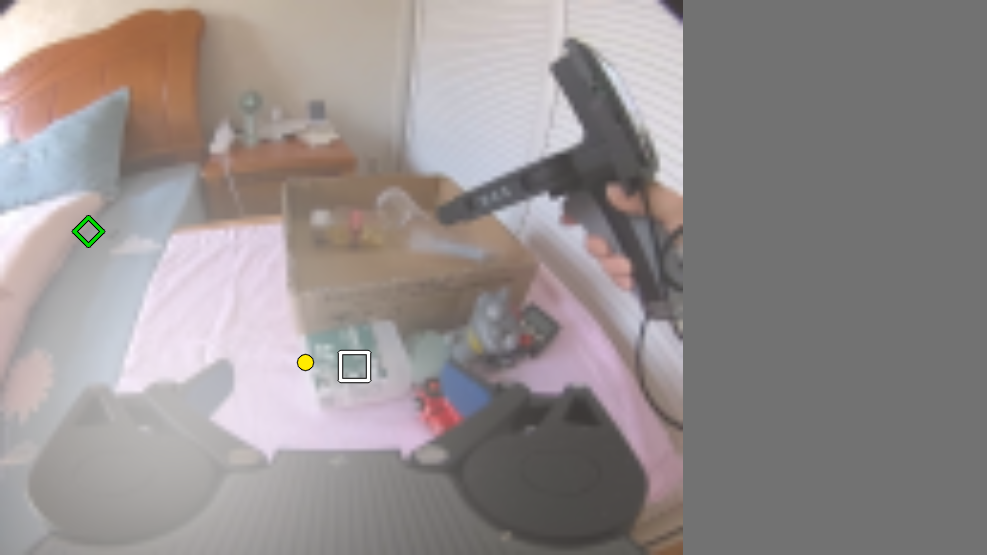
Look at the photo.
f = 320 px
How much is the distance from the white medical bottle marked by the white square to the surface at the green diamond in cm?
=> Roughly 79.3 cm.
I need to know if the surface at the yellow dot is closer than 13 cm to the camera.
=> No.
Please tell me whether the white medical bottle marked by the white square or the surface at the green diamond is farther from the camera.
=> The surface at the green diamond sits farther back.
